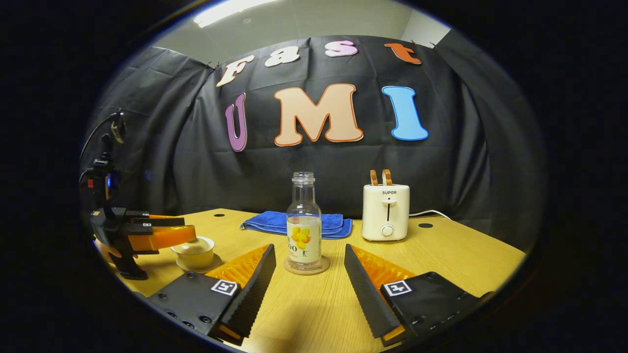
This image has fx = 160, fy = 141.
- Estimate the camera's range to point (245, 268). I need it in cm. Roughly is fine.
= 9
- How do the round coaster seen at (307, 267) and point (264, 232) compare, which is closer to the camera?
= round coaster seen at (307, 267)
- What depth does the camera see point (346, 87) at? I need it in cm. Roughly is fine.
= 55
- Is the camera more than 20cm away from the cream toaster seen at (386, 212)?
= Yes.
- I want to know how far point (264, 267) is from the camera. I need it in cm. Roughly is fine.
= 10
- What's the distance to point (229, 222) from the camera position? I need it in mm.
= 527
